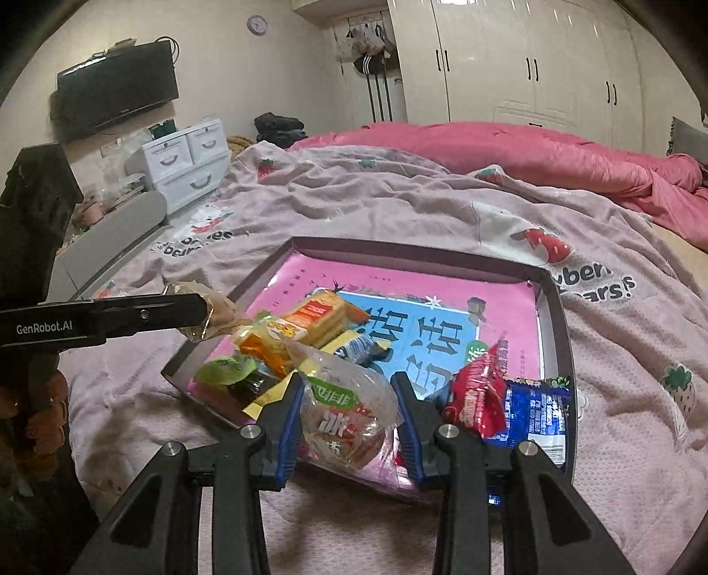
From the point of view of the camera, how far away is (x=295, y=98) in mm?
2014

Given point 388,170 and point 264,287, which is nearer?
point 264,287

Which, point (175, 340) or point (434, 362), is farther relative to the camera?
point (175, 340)

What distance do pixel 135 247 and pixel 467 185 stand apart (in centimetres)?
129.2

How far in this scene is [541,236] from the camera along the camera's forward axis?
0.257 m

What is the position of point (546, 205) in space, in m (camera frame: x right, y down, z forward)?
(0.305, -0.162, 0.321)

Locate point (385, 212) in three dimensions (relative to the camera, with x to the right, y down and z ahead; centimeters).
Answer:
(5.1, -14.1, 37.7)

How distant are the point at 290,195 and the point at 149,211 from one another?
1.001 meters

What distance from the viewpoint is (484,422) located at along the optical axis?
90 mm

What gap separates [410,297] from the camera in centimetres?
25.7

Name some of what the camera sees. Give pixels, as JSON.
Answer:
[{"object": "clear packet", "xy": [348, 412]}]

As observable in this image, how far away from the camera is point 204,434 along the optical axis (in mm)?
173

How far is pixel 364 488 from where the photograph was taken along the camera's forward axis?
0.140 m

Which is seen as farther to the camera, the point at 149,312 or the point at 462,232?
the point at 462,232

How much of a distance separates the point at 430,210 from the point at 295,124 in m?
2.022

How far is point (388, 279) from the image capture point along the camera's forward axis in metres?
0.283

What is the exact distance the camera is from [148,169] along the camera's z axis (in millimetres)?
903

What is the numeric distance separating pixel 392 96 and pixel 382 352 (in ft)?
10.683
